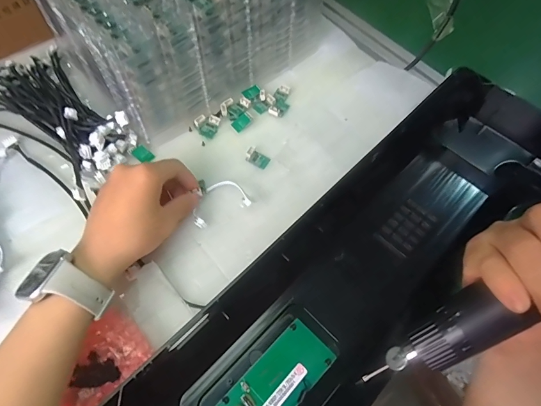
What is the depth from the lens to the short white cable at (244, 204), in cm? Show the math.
Edges: (194, 223), (251, 201)
Physical span parallel to the image plane ≈ 6.4 cm
Span in pixels = √((251 - 194)² + (223 - 201)²) = 61 px
Focal length ≈ 370 px
Distance from the camera = focal length × physical span / span in pixels = 370 × 6.4 / 61 = 38.8 cm
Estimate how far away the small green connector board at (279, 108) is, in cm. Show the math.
Edges: (270, 104), (286, 112)
Physical span parallel to the image plane ≈ 2.1 cm
Span in pixels = √((286 - 270)² + (112 - 104)²) = 18 px
Distance from the camera = focal length × physical span / span in pixels = 370 × 2.1 / 18 = 43.2 cm
